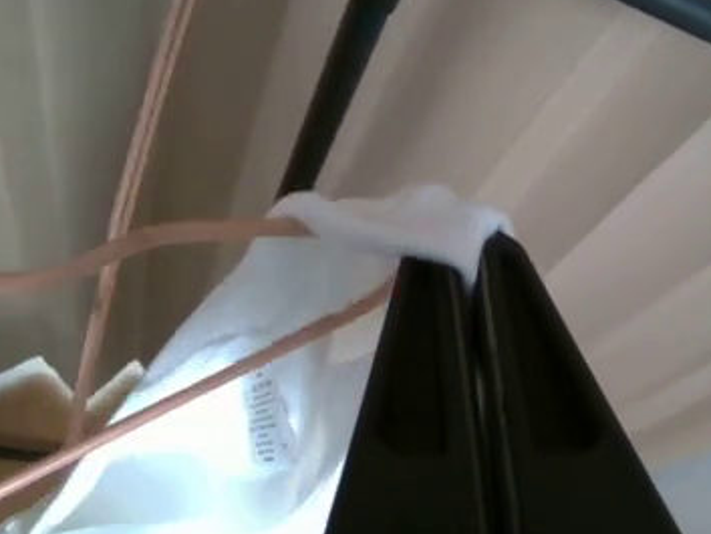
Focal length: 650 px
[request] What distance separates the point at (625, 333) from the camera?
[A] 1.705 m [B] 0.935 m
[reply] [B] 0.935 m
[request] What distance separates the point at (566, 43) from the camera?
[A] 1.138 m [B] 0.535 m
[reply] [B] 0.535 m
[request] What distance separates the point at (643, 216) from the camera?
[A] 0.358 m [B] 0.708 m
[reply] [B] 0.708 m
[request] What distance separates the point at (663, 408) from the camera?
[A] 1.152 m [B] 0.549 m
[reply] [A] 1.152 m
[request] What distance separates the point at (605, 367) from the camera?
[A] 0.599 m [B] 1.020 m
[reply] [B] 1.020 m
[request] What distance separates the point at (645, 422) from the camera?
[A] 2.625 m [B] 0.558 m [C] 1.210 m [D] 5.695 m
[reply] [C] 1.210 m
